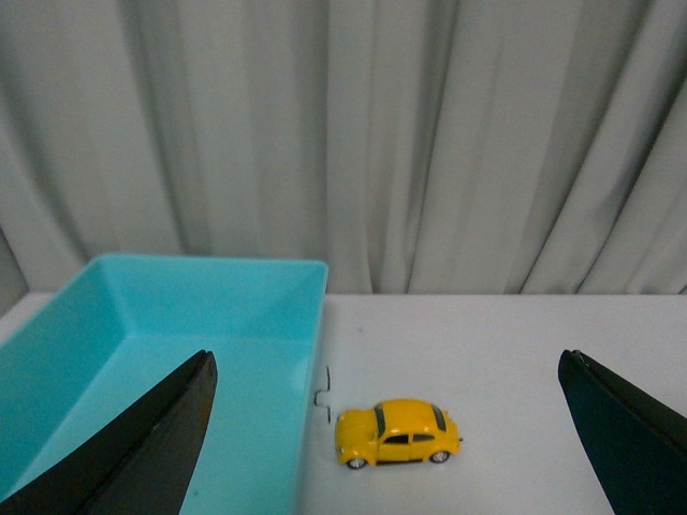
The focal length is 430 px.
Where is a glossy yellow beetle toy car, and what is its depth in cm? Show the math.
Position in the image: (402, 429)
Edges: (334, 436), (458, 428)
Size in pixels = sqrt((458 - 334)**2 + (436 - 428)**2) = 124 px
True size ~ 10.5 cm
Depth = focal length * true size / size in pixels = 430 * 10.5 / 124 = 36.4 cm
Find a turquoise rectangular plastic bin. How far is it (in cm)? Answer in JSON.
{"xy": [134, 315], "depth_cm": 47.8}
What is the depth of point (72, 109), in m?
0.427
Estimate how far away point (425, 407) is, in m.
0.366
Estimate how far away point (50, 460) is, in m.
0.354
